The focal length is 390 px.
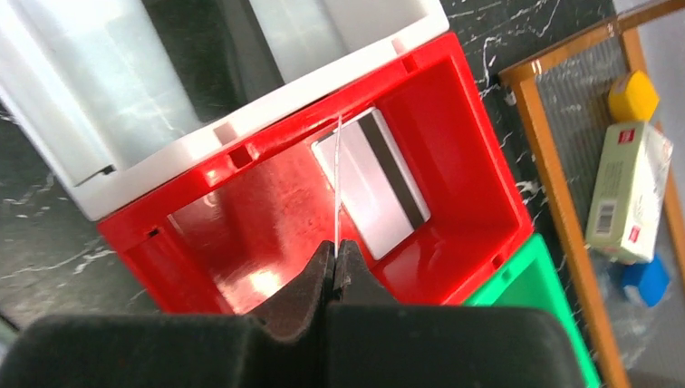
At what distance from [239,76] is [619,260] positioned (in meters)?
0.359

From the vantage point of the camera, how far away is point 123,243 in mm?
162

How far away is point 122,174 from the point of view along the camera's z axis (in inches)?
6.04

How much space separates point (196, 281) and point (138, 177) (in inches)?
2.02

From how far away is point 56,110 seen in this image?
150 millimetres

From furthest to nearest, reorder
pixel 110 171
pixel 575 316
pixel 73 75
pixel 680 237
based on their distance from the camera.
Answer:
1. pixel 680 237
2. pixel 575 316
3. pixel 73 75
4. pixel 110 171

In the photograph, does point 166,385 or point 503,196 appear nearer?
point 166,385

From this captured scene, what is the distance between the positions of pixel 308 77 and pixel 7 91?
0.113 m

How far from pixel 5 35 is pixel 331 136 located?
0.151 metres

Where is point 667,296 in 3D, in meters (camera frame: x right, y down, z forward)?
(0.360, 0.114, 0.415)

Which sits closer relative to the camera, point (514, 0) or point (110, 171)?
point (110, 171)

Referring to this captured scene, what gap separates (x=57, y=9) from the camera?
0.609 ft

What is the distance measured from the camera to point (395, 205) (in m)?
0.265

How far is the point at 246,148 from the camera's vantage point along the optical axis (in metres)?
0.147

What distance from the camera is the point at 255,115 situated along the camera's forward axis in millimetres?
149

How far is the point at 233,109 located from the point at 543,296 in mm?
211

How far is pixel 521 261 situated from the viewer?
21.1 centimetres

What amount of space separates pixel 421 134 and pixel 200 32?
13.6cm

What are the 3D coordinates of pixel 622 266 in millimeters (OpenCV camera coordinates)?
(277, 71, 373)

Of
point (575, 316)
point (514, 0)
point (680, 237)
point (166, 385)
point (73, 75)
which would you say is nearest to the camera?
point (166, 385)

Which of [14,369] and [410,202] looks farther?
[410,202]

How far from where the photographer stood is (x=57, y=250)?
187 millimetres

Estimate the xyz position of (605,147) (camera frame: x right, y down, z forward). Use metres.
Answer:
(0.238, -0.042, 0.344)
